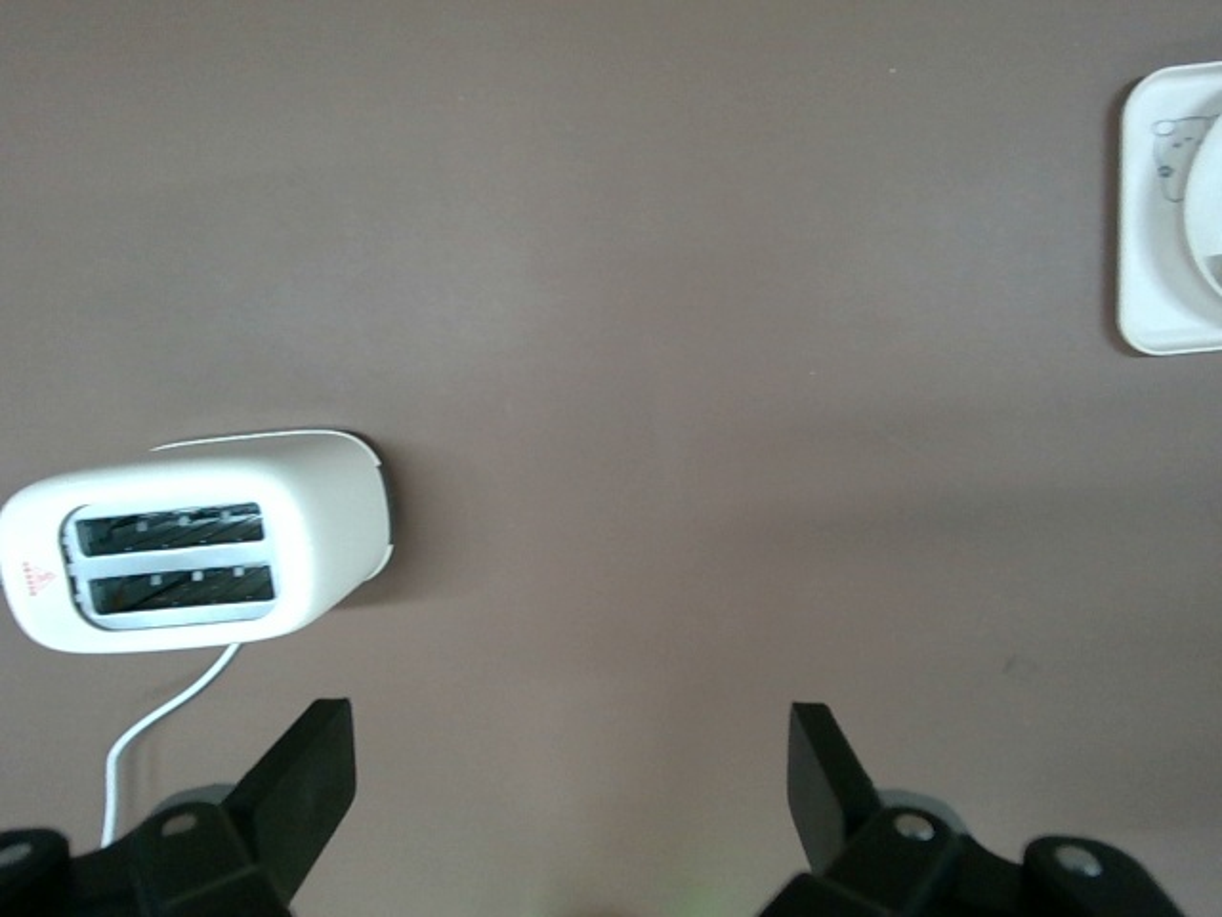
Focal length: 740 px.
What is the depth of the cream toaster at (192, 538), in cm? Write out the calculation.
True size ≈ 13.3 cm
Edges: (177, 458), (214, 647)
Apparent size = √((214 − 177)² + (647 − 458)²) = 193 px
Depth = focal length × true size ÷ apparent size = 740 × 13.3 ÷ 193 = 51.0 cm
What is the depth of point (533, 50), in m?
0.583
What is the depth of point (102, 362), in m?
0.632
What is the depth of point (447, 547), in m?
0.648
